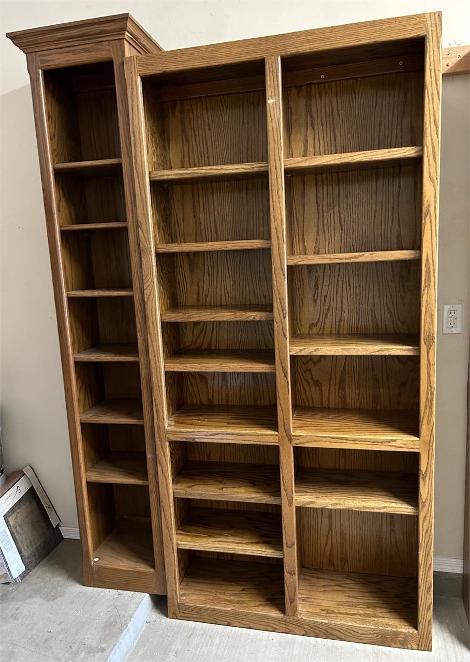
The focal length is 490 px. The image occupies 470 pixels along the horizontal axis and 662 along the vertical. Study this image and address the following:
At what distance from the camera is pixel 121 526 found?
238 cm

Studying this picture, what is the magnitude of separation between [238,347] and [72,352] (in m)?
0.68

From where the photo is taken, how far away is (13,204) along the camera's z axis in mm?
2359

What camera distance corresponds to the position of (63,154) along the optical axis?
2.00m

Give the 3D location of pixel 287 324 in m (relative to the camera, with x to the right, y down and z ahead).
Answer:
(0.18, -0.02, 1.72)

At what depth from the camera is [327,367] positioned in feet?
6.62

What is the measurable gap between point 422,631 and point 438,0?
7.61 ft

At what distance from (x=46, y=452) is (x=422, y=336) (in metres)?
1.95

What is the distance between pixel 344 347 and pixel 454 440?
735mm

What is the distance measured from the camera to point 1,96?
228 cm

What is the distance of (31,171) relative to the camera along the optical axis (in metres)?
2.30

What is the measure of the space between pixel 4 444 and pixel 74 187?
144 centimetres

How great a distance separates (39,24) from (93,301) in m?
1.27

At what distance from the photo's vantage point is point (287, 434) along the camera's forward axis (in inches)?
70.6

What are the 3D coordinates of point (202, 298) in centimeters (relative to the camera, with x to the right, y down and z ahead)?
(-14, -14, 209)

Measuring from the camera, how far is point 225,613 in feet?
6.45

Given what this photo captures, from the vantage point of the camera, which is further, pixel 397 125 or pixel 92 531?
pixel 92 531

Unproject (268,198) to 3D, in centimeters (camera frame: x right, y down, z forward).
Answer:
(13, -51, 192)

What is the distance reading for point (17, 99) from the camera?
2.27 meters
